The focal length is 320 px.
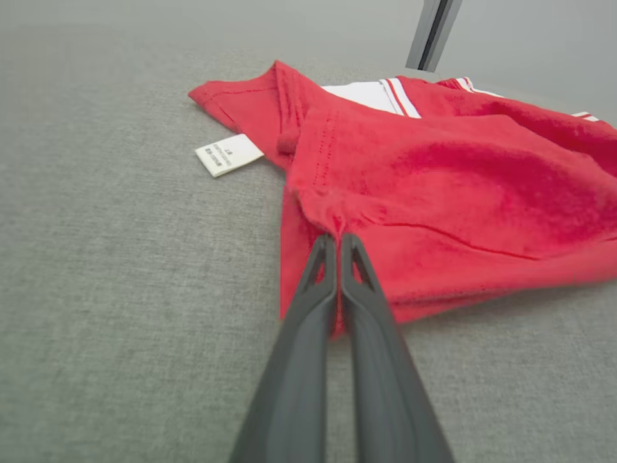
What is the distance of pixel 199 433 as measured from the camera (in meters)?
0.110

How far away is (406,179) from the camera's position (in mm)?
170

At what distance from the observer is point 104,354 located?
4.85 inches

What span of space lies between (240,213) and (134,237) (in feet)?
0.159

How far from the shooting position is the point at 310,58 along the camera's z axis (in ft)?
1.107

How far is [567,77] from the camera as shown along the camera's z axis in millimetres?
628

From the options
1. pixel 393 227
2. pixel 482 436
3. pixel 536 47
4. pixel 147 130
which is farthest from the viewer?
pixel 536 47

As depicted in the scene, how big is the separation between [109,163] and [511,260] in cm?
22.5

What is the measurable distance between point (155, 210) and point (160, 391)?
0.086 meters

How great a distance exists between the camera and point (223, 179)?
0.604 feet

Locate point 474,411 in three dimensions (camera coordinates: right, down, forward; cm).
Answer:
(6.5, 7.1, 11.7)

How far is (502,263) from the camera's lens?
5.98 inches

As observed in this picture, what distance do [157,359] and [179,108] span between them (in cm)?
17.6

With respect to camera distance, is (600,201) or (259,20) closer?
(600,201)

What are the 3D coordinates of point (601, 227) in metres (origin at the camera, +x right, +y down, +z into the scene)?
(0.173, -0.002, 0.165)

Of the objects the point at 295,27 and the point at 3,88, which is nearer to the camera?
the point at 3,88

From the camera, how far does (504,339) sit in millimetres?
135

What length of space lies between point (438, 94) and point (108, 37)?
0.332m

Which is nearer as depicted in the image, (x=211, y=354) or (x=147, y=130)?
(x=211, y=354)

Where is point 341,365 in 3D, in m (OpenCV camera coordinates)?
(0.013, 0.052, 0.123)

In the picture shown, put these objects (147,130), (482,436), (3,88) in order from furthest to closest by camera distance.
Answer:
(3,88) > (147,130) > (482,436)

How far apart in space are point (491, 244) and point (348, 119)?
11.0 centimetres

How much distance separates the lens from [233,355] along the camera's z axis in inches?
4.94
